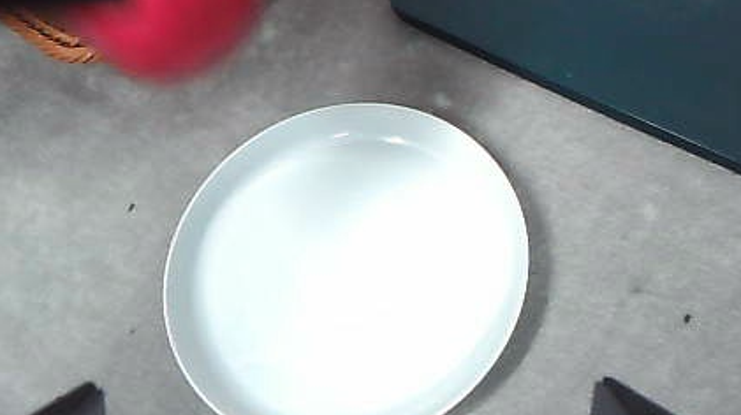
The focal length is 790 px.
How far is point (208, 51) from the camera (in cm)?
25.8
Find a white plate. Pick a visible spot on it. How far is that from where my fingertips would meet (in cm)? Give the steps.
Where the fingertips would meet: at (354, 406), depth ≈ 12.3 cm
White plate: at (347, 262), depth ≈ 40.8 cm
Forward = object depth - fingertip depth = 40.8 - 12.3 = 28.5 cm
Right of the fingertips ≈ -0.1 cm
Down from the fingertips ≈ -0.5 cm
Total distance = √(forward² + right² + down²) = √(28.5² + (-0.1)² + (-0.5)²) = 28.5 cm
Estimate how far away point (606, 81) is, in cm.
41.8
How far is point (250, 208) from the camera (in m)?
0.436
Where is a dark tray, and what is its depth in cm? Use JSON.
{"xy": [711, 11], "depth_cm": 42.2}
